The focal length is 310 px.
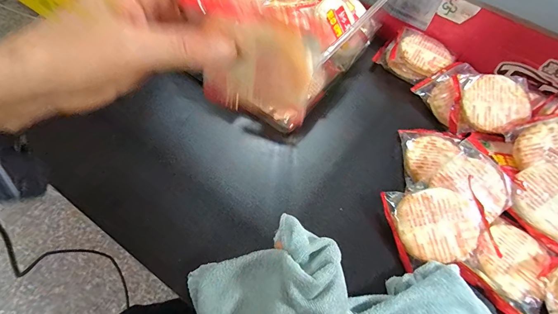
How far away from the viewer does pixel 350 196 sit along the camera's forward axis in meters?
0.37

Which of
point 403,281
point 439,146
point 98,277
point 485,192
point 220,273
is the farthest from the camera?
point 98,277

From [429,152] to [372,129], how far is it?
0.08m

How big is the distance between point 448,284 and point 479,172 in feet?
0.45

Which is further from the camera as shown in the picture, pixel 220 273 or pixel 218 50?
pixel 220 273

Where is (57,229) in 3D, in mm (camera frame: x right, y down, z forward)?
(-736, 242, 1023)

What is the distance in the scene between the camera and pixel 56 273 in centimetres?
95.1

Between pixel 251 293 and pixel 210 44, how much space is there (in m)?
0.20

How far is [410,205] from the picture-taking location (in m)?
0.33

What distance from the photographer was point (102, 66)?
0.527 feet

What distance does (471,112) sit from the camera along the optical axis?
1.328 feet

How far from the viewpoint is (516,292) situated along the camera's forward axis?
0.31 m

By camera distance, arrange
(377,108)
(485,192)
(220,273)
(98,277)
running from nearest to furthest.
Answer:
(220,273) → (485,192) → (377,108) → (98,277)

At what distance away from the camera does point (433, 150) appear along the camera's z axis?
391 millimetres

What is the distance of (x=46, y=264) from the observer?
0.96 metres

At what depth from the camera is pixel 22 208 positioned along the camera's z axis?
1053 mm

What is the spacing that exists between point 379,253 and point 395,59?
0.29m

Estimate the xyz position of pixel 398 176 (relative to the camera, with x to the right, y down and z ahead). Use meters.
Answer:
(0.150, 0.024, 0.386)

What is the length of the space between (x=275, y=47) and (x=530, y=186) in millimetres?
344

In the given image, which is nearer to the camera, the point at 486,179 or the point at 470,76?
the point at 486,179

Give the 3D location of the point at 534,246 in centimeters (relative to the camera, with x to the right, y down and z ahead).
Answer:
(27.7, 9.7, 33.4)

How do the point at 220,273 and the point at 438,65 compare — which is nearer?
the point at 220,273

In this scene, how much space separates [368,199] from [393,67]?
229mm
